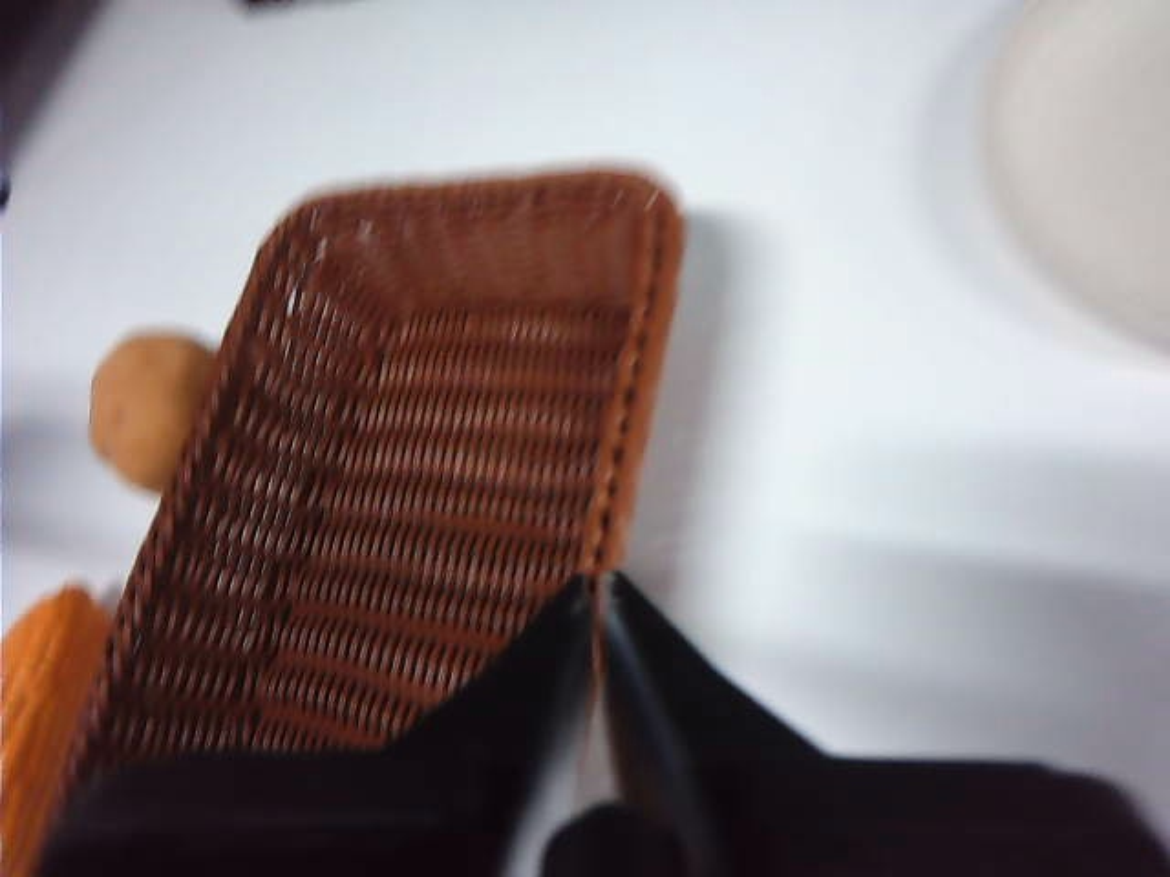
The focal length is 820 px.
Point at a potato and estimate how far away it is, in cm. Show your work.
Pixel: (152, 406)
Opposite edges: (111, 471), (176, 334)
Size in the image = √((176 - 111)² + (471 - 334)²) = 152 px
True size ≈ 6.6 cm
Distance = focal length × true size / size in the image = 820 × 6.6 / 152 = 35.6 cm
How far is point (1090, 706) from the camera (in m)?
0.243
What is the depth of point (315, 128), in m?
0.494
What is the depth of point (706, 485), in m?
0.314
